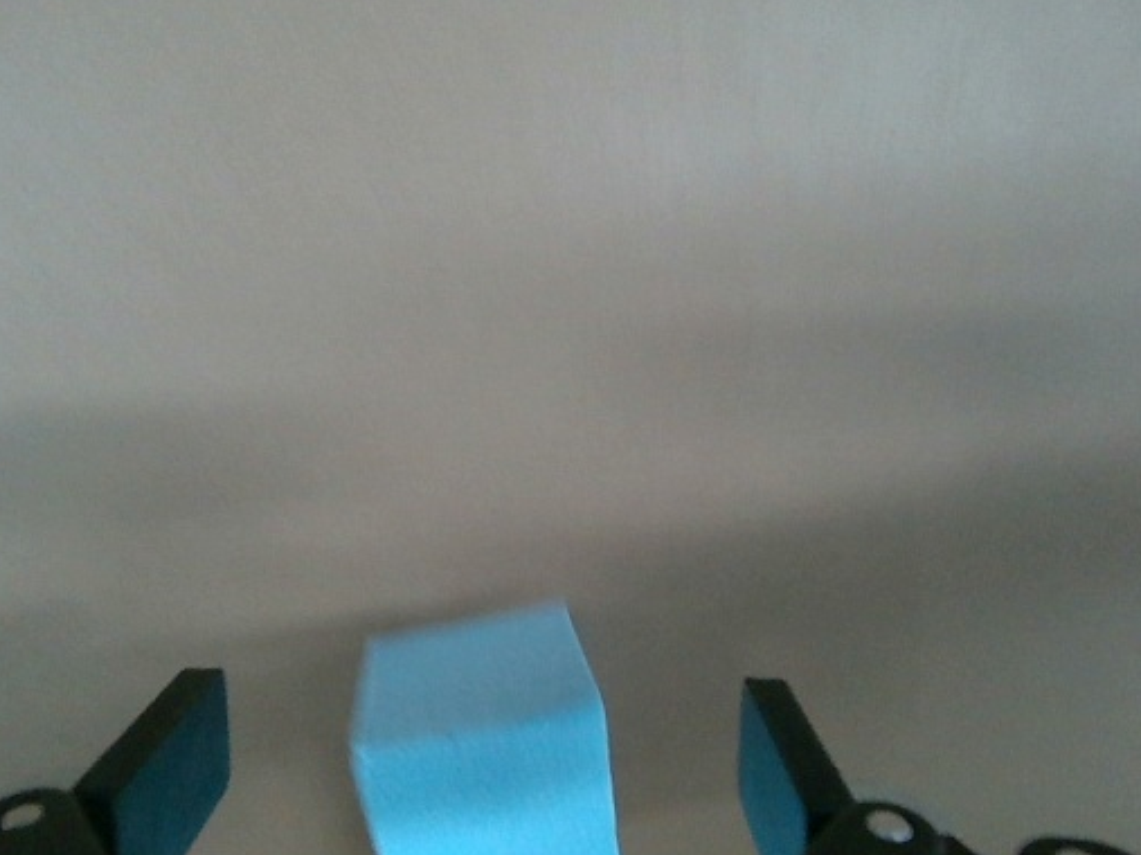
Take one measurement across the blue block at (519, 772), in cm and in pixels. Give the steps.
Physical span ≈ 5.4 cm
Endpoints: (359, 792), (611, 761)
Apparent span = √((611 − 359)² + (792 − 761)²) = 254 px
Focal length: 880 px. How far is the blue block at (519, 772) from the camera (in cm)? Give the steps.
Distance from the camera = focal length × physical span ÷ apparent span = 880 × 5.4 ÷ 254 = 18.7 cm
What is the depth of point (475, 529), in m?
0.236
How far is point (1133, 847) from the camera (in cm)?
26.6
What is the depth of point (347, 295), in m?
0.225
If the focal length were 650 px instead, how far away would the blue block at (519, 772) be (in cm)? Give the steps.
Distance from the camera = focal length × physical span ÷ apparent span = 650 × 5.4 ÷ 254 = 13.8 cm
